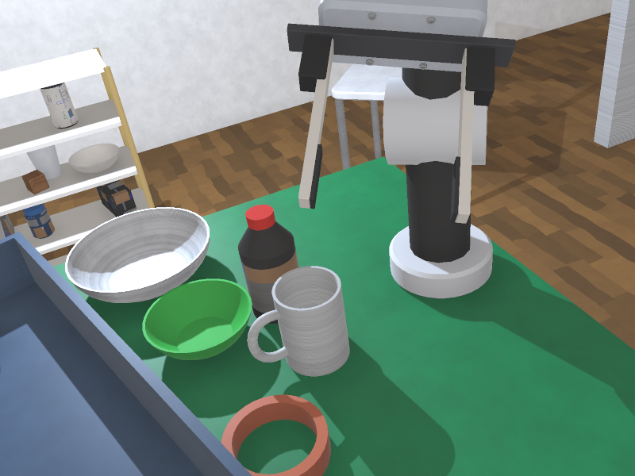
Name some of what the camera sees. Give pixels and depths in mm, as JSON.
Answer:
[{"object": "bowl", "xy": [198, 319], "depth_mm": 734}]

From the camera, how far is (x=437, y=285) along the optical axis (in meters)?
0.703

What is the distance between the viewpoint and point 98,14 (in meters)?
2.681

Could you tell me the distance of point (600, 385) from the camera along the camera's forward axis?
0.591 m

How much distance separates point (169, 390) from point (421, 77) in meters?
0.371

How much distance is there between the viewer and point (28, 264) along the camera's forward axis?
0.808 m

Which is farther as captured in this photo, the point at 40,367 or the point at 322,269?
the point at 40,367

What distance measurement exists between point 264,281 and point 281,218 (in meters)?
0.228

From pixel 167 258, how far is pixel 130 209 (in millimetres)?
1160

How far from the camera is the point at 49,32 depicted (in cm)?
263.8

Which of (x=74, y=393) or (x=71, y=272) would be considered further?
(x=71, y=272)

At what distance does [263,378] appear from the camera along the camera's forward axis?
651 millimetres

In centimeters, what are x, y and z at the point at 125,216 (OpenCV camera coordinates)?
(-26.1, -2.9, 86.5)

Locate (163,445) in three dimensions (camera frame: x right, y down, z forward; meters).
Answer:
(-0.143, 0.194, 0.593)

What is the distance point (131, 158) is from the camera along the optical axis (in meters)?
1.898

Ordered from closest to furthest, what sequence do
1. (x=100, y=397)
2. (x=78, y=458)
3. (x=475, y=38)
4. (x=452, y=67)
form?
(x=475, y=38)
(x=452, y=67)
(x=78, y=458)
(x=100, y=397)

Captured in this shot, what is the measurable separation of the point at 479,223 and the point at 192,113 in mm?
1543

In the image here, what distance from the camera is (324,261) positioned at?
80.3 cm
